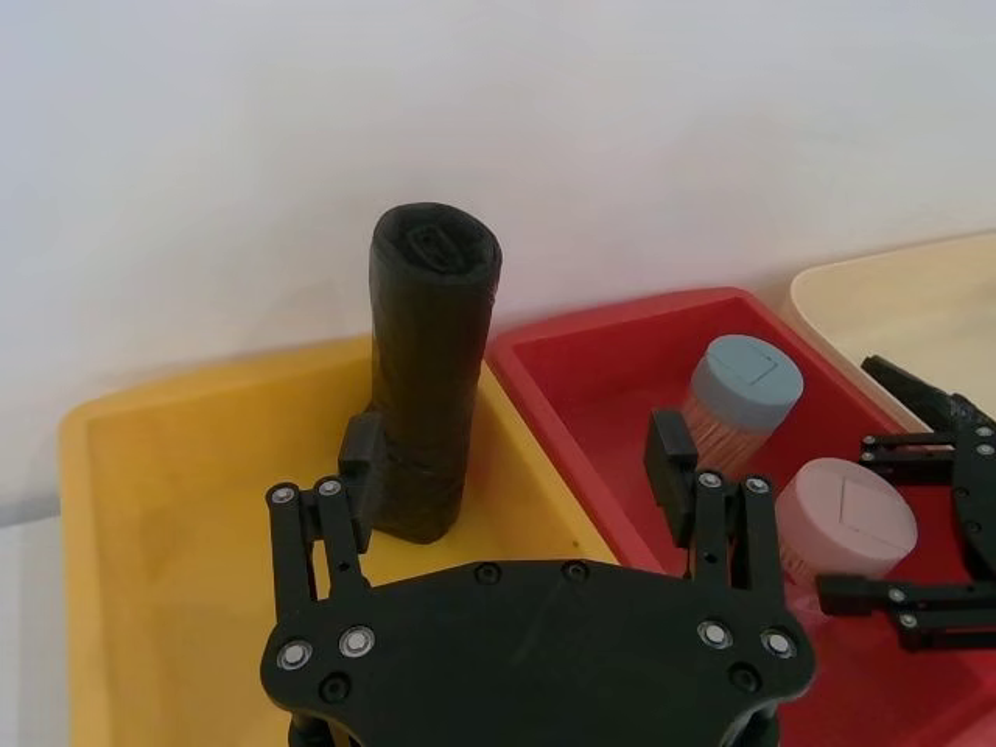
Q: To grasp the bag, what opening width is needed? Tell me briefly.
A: Roughly 4.1 cm.
